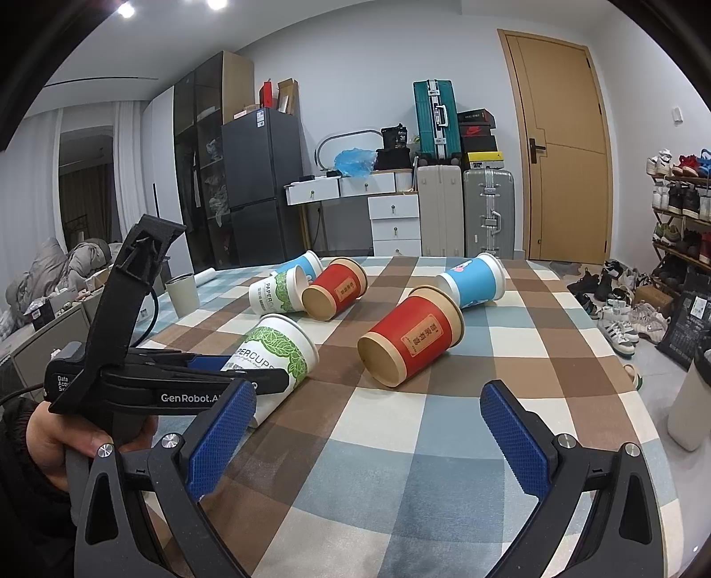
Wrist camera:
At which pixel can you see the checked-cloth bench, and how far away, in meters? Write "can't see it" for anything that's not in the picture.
column 400, row 444, 0.18 meters

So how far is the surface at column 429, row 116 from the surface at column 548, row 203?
1.33 meters

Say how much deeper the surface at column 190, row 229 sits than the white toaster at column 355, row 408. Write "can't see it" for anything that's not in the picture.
can't see it

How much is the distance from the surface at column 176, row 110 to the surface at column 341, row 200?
2.55 meters

